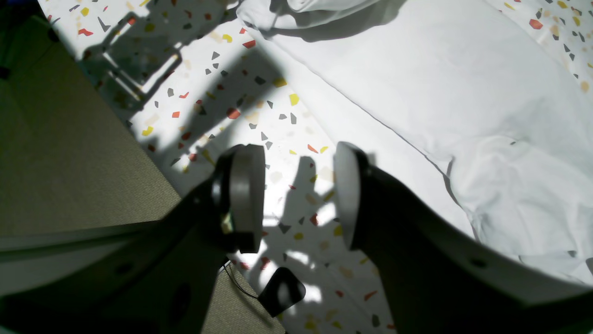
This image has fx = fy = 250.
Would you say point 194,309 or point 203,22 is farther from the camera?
Point 203,22.
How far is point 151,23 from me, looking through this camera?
31.4cm.
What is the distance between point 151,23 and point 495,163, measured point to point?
42.5cm.
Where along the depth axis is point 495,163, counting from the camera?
25.4cm.
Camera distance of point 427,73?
27.6cm.
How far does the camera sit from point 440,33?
28.3cm.
